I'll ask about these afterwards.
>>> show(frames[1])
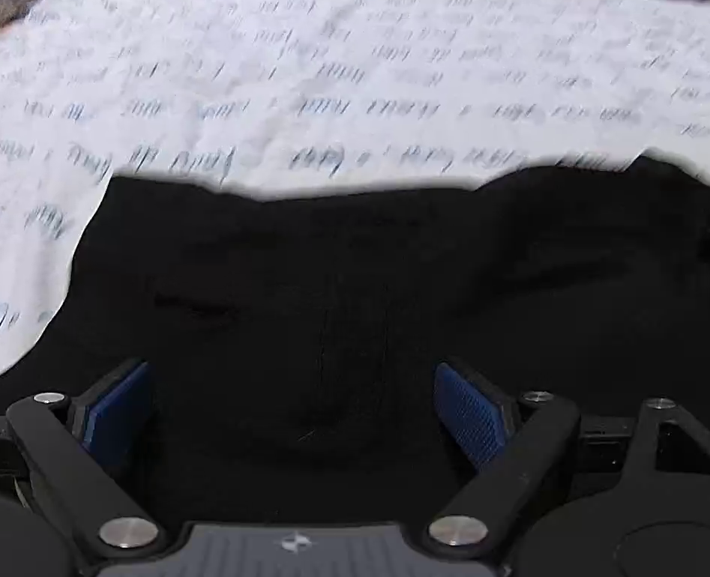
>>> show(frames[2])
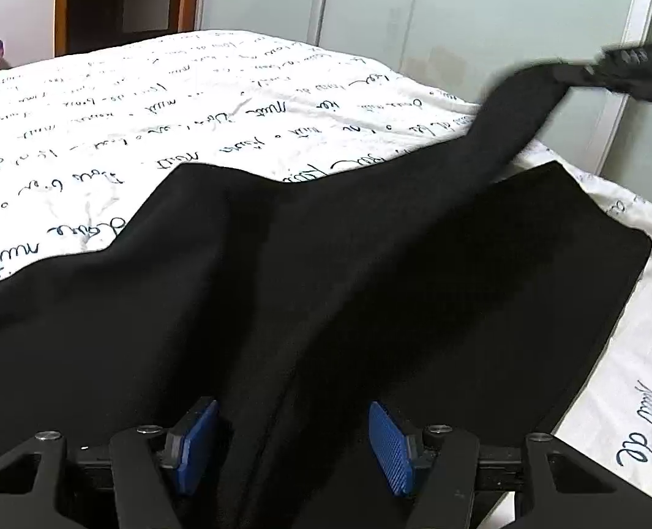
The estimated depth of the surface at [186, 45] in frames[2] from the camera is 25.7 inches.
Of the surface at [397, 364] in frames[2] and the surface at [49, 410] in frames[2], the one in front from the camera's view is the surface at [49, 410] in frames[2].
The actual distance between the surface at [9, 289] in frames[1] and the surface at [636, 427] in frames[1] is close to 9.6 inches.
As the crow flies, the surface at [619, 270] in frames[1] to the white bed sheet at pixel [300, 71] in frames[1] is 11.6 inches.
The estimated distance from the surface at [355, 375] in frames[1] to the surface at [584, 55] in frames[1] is 17.1 inches.
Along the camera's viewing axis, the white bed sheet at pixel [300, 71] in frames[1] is 16.2 inches out.
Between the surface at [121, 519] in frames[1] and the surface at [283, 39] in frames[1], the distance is 19.4 inches.
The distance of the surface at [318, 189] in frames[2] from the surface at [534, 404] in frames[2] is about 6.8 inches.
